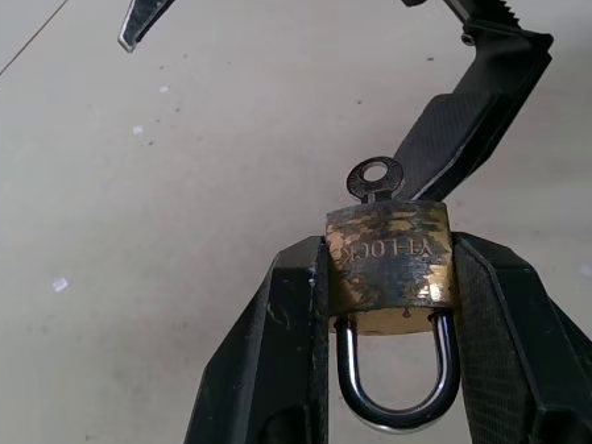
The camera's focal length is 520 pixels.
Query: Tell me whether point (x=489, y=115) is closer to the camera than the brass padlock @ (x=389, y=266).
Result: No
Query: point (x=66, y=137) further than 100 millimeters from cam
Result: Yes
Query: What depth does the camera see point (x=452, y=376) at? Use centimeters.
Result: 8.3 centimeters
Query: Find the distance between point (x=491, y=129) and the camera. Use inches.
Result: 4.9 inches
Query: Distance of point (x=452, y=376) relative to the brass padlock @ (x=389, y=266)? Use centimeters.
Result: 2.1 centimeters
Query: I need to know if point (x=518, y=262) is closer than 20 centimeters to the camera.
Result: Yes
